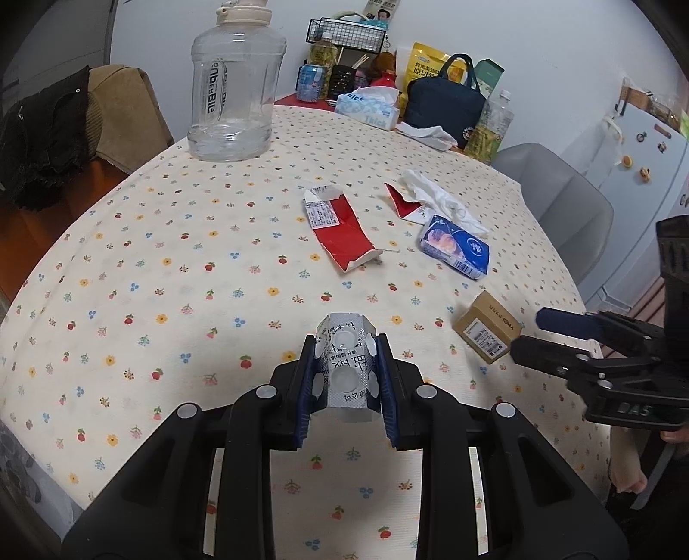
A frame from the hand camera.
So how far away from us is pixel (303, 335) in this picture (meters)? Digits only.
0.162
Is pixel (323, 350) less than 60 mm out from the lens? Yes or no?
no
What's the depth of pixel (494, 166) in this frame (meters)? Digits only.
0.693
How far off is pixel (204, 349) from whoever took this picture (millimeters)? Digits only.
137
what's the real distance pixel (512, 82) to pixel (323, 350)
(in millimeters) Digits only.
1227
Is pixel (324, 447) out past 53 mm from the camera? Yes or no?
yes
